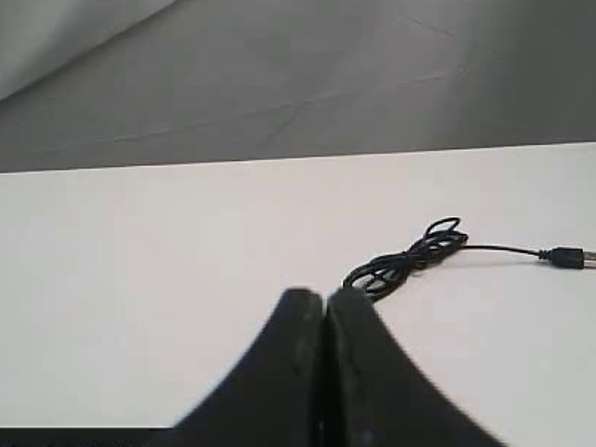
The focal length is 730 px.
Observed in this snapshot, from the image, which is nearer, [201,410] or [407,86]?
[201,410]

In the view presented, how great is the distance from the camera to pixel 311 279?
0.508 meters

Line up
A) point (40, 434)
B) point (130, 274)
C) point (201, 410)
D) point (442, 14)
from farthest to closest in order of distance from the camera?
1. point (442, 14)
2. point (130, 274)
3. point (40, 434)
4. point (201, 410)

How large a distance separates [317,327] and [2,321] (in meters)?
0.464

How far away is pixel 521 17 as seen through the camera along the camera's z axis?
987 millimetres

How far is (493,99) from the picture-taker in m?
1.048

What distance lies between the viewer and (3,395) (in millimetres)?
446

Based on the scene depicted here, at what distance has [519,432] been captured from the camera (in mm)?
368

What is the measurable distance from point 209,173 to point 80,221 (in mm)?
122

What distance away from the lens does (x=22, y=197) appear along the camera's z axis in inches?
26.97

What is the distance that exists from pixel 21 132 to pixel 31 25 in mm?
183

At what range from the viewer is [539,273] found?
18.85 inches

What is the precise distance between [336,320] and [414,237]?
439 millimetres

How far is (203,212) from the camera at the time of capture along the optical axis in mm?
616

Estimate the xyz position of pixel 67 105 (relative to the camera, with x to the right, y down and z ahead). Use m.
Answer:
(-0.358, -0.183, 1.134)

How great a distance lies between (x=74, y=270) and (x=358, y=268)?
222 mm

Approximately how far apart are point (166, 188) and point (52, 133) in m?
0.578

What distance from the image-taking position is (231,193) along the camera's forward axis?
639 millimetres

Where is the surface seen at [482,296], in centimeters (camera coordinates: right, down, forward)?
(11.7, 4.6, 46.3)

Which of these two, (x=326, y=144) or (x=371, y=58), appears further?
(x=326, y=144)

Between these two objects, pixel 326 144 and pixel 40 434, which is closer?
pixel 40 434

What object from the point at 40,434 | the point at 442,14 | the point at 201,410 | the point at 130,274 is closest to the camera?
the point at 201,410

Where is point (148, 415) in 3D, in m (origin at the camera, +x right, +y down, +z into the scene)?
(-0.082, 0.105, 0.415)
